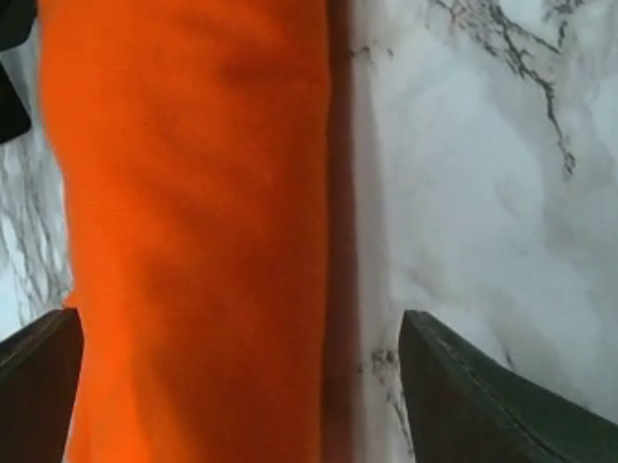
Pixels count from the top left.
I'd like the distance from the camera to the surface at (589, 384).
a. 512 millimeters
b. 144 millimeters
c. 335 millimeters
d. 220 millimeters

b.

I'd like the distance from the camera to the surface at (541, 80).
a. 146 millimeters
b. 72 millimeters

a.

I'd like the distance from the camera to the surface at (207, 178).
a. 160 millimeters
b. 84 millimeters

a.

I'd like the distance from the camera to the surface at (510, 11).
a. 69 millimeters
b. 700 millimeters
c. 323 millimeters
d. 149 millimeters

d.

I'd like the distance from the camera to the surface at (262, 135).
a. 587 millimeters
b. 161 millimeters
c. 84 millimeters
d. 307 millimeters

b.

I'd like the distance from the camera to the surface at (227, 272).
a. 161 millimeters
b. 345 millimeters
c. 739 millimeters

a.

